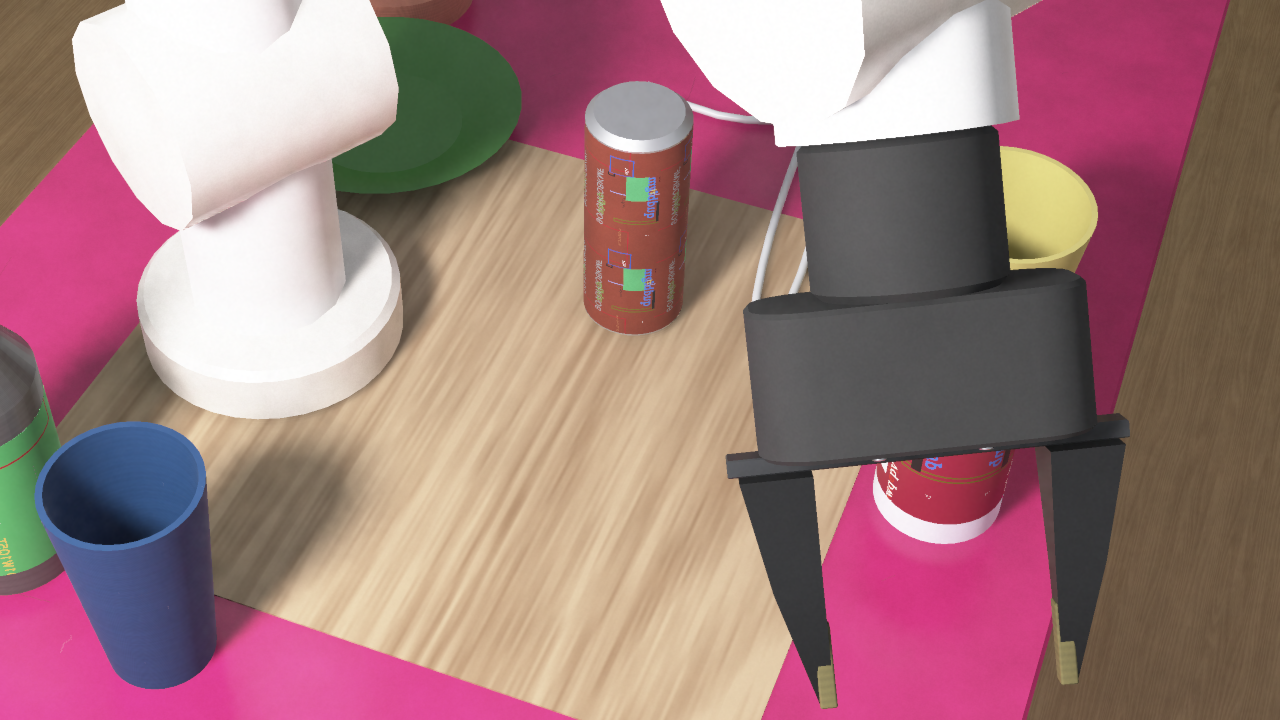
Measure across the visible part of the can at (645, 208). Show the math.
Actual size ≈ 5.1 cm
Endpoints: (584, 207), (687, 209)
Size in the image = √((687 - 584)² + (209 - 207)²) = 103 px
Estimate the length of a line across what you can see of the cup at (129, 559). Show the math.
Actual size ≈ 6.2 cm
Endpoints: (73, 587), (208, 522)
Size in the image = √((208 - 73)² + (587 - 522)²) = 150 px
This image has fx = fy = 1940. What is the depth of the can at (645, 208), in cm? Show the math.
Depth = focal length · actual size / size in the image = 1940 · 5.1 / 103 = 96.1 cm
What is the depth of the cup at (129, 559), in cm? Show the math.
Depth = focal length · actual size / size in the image = 1940 · 6.2 / 150 = 80.2 cm
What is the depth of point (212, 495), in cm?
94.1
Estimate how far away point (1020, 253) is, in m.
1.013
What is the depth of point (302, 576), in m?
0.909
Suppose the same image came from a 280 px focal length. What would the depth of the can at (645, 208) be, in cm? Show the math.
Depth = focal length · actual size / size in the image = 280 · 5.1 / 103 = 13.9 cm
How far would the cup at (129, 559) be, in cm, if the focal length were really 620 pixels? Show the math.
Depth = focal length · actual size / size in the image = 620 · 6.2 / 150 = 25.6 cm
